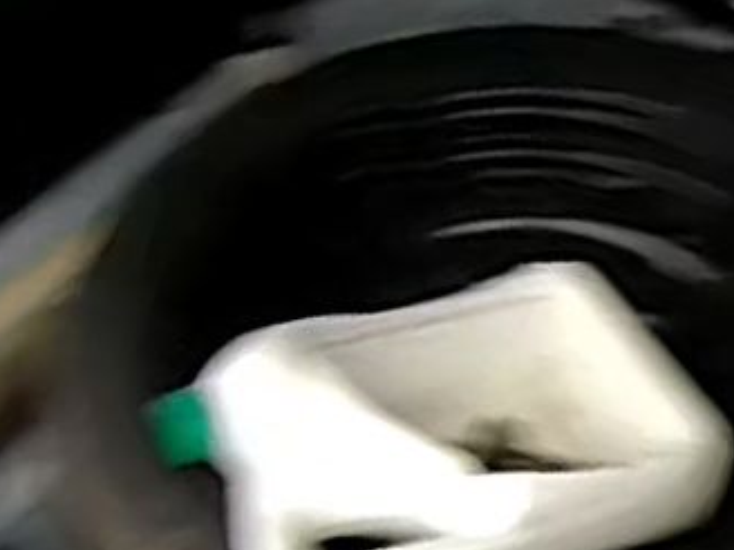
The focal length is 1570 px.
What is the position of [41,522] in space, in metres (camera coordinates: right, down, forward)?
(-0.235, 0.179, 1.144)

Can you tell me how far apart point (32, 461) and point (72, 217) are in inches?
9.95

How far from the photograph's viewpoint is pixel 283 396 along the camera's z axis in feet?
3.090

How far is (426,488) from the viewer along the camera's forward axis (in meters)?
0.923

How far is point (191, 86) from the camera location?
1426 millimetres

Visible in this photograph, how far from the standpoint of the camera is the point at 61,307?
1175 mm

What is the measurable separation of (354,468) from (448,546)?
0.072 meters

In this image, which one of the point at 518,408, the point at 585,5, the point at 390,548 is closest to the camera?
the point at 390,548

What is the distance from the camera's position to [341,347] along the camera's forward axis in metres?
1.012

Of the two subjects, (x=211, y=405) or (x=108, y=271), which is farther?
(x=108, y=271)

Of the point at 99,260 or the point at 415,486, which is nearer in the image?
the point at 415,486

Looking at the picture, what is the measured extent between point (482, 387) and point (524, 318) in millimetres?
55

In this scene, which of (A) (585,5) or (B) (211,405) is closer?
(B) (211,405)

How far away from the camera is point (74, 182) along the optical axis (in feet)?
4.410

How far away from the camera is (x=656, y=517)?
961 mm

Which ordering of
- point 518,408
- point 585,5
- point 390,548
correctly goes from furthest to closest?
1. point 585,5
2. point 518,408
3. point 390,548

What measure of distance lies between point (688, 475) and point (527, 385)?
153 mm

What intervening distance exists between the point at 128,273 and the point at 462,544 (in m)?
0.380

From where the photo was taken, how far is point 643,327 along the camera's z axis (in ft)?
3.555

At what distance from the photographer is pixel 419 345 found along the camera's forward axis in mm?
1043

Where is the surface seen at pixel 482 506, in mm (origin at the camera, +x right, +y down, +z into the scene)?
(68, 137, 919)

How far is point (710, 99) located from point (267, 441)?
23.56 inches

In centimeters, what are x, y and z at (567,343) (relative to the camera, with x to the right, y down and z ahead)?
(13.8, 4.7, 107.4)
